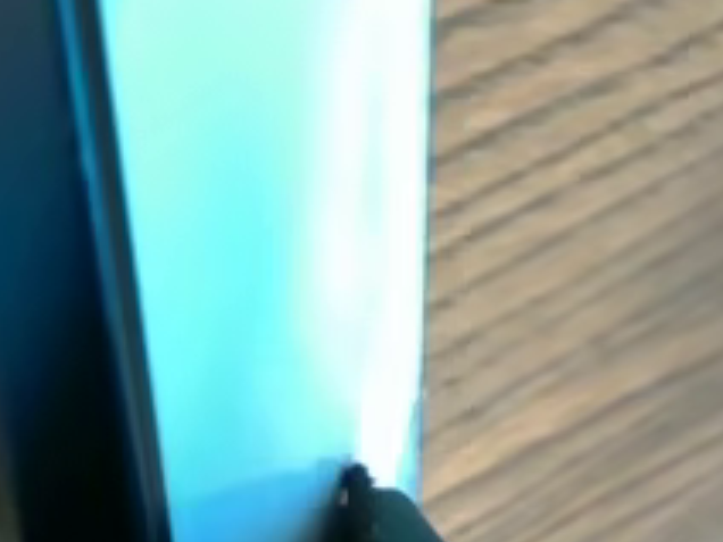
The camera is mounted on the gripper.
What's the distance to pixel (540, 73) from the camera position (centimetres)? ~13.8 centimetres
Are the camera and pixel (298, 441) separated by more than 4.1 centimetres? yes
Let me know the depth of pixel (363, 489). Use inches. ~3.7 inches
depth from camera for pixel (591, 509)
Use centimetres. ~20.3 centimetres
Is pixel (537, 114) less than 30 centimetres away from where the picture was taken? yes
